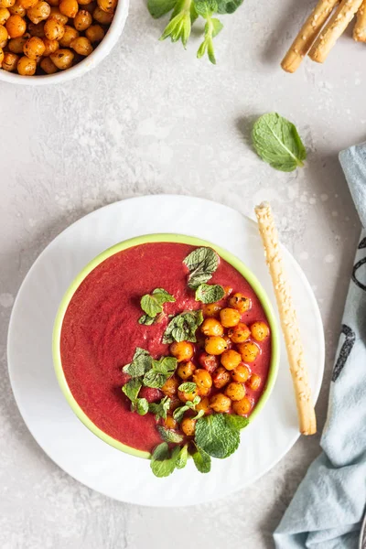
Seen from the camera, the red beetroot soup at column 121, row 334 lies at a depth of 603 millimeters.
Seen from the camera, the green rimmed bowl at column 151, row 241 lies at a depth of 616 millimeters.
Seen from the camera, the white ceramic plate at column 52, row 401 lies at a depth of 683 millimeters.
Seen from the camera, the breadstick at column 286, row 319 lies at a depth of 668 millimeters.
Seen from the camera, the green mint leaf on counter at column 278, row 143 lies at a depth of 695 millimeters.
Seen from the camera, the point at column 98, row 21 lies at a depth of 671 millimeters.
